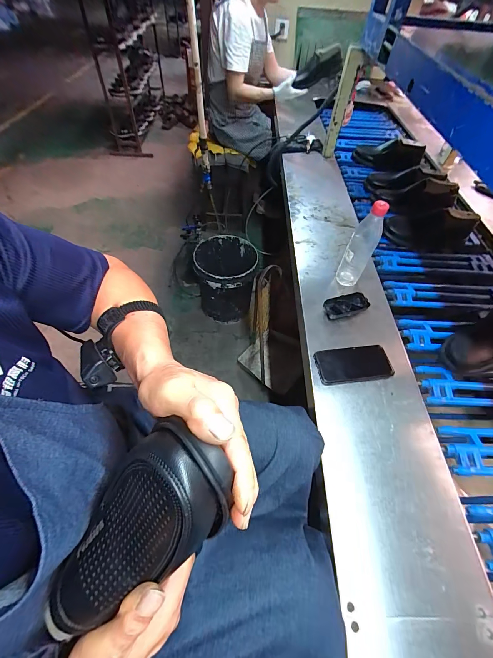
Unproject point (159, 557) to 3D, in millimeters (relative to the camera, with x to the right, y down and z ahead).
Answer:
(-62, 163, 201)

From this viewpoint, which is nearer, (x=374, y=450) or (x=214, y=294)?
(x=374, y=450)

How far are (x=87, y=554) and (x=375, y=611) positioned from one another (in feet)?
1.379

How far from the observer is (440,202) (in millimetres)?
1091

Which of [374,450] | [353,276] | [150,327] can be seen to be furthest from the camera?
[353,276]

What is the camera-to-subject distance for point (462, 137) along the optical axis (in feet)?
1.652

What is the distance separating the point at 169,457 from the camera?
19.0 centimetres

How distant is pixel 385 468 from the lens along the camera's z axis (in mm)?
506

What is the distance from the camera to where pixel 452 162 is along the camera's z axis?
4.238ft

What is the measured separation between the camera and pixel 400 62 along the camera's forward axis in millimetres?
745

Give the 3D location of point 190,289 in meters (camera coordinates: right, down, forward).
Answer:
(-0.340, -0.242, 1.711)

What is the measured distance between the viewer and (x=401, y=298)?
2.648ft

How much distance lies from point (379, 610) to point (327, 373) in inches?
14.46

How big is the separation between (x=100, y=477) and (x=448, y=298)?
96.2 cm

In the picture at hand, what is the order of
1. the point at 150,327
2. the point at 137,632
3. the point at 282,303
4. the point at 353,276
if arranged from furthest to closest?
1. the point at 282,303
2. the point at 353,276
3. the point at 150,327
4. the point at 137,632

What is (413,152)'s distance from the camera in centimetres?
123.8

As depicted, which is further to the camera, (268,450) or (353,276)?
(353,276)

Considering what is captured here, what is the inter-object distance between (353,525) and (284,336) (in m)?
1.020

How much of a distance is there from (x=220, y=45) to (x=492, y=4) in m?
1.046

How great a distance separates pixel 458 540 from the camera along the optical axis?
0.453m

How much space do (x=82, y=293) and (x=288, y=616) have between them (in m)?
0.463

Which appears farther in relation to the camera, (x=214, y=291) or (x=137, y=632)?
(x=214, y=291)

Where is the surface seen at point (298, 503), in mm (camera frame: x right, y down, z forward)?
(95, 315, 507)
